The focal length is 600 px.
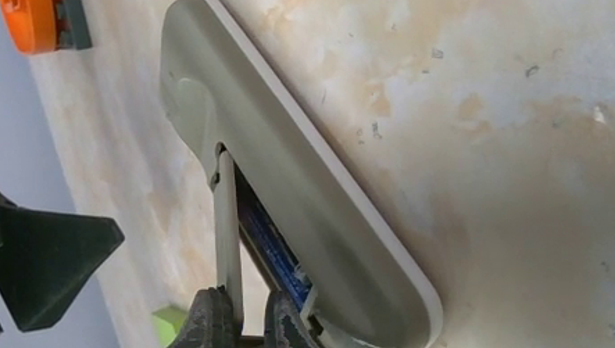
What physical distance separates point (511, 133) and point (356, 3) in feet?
0.162

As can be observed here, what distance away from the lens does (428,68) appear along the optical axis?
4.98 inches

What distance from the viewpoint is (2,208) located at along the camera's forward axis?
28.3 centimetres

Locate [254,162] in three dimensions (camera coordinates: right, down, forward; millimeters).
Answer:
(-15, -3, 163)

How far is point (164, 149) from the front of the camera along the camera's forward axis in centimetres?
29.3

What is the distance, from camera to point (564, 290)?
0.366 ft

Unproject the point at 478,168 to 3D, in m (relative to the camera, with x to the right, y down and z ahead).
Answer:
(0.034, -0.001, 0.122)

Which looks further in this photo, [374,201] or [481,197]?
[374,201]

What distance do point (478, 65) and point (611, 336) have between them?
0.176 ft

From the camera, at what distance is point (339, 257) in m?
0.143

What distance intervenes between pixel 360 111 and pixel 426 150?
0.92 inches

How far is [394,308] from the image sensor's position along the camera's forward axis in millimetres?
134

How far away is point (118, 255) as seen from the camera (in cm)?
48.4

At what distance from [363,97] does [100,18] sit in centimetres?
23.0

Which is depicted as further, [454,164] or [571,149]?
[454,164]

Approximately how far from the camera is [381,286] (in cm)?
13.6

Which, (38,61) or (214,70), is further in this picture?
(38,61)
